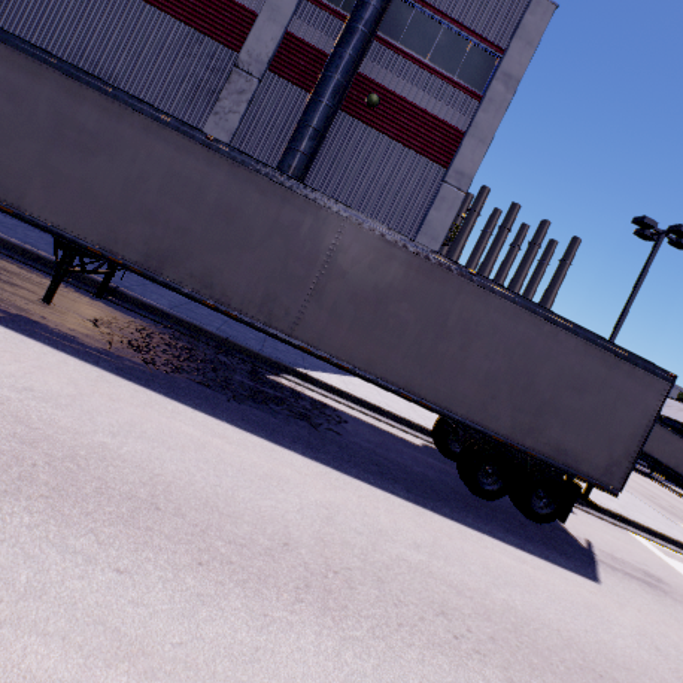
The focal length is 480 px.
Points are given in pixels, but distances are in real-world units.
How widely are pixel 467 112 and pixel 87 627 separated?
17585 mm

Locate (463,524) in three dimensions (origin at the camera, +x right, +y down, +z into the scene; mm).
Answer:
(1981, 2914, 7907)

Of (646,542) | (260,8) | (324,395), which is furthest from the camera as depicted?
(260,8)

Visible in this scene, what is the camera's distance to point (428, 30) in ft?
51.9

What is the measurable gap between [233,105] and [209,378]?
10524 millimetres

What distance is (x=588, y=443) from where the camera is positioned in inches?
388

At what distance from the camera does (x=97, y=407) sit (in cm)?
589

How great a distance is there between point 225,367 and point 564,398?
7066 mm

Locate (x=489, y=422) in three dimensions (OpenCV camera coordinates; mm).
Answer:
(2996, 1598, 9628)

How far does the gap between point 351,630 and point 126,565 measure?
189 centimetres

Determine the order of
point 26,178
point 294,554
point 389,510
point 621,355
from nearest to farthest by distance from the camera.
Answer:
point 294,554
point 389,510
point 26,178
point 621,355

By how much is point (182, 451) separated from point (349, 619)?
8.86 ft

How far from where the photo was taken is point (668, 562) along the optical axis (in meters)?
12.2

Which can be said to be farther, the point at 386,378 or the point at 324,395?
the point at 324,395

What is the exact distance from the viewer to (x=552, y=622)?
19.8 ft

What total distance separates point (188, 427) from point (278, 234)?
12.9ft

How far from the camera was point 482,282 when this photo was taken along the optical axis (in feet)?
30.2

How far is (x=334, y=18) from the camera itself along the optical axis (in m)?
15.3

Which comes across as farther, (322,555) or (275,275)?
(275,275)

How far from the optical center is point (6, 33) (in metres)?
8.04

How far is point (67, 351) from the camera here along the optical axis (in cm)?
715

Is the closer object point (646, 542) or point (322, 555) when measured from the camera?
point (322, 555)

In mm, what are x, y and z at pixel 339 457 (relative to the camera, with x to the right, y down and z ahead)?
(-17, 1911, 8238)
